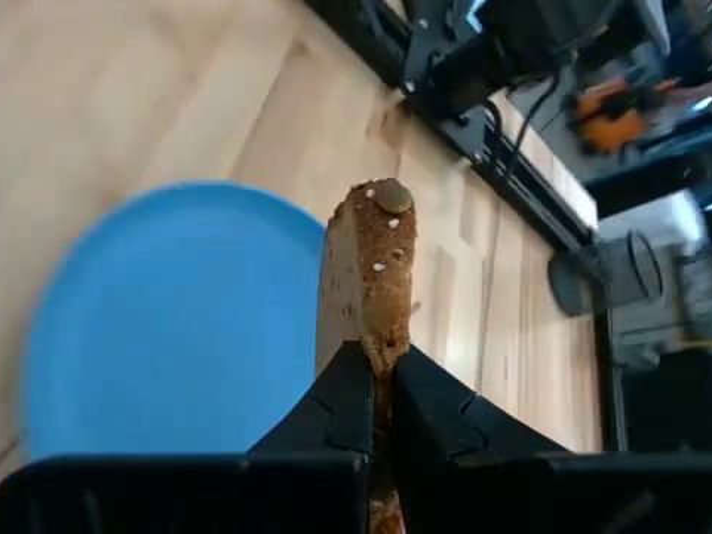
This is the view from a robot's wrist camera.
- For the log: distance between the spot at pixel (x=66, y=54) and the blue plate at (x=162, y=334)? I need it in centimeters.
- 16.0 centimetres.
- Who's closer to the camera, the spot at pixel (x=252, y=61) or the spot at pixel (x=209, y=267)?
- The spot at pixel (x=209, y=267).
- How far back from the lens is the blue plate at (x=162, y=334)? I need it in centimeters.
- 22.3 centimetres.
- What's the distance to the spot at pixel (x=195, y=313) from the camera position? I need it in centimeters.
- 23.9 centimetres.
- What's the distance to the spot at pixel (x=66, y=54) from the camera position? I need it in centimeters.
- 24.8 centimetres.
